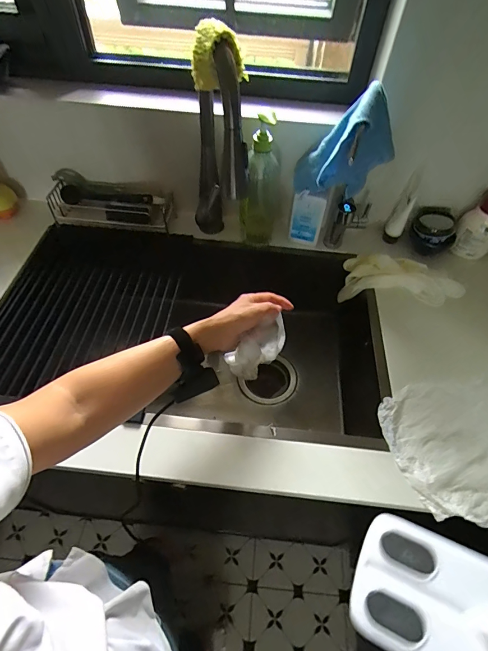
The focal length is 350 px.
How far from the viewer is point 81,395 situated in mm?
375

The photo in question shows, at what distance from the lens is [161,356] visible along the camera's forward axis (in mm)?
442

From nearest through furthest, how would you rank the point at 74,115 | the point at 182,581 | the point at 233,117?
1. the point at 233,117
2. the point at 74,115
3. the point at 182,581

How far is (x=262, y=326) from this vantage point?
1.942 ft

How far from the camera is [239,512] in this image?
128.4 cm

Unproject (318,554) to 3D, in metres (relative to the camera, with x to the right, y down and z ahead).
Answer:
(0.268, 0.820, 1.262)

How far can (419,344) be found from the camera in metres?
0.705

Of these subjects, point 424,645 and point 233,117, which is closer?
point 424,645

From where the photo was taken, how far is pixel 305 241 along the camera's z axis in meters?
0.819

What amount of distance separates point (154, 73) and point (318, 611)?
5.444 feet

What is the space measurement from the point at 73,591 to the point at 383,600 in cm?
28.8

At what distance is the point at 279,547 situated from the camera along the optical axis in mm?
1270

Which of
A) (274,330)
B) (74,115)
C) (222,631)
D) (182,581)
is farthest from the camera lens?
(182,581)

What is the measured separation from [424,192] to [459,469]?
22.69 inches

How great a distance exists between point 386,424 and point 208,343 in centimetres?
31.9

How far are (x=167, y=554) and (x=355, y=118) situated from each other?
1418mm

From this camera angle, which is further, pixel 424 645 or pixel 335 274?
pixel 335 274

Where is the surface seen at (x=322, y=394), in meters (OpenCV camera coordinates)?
(0.219, 0.192, 0.987)

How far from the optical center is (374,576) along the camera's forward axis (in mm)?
348

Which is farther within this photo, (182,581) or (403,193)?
(182,581)

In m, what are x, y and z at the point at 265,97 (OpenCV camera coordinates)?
(0.046, -0.489, 0.756)

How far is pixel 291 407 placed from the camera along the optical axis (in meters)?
1.040

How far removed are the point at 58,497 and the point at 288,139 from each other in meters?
1.270
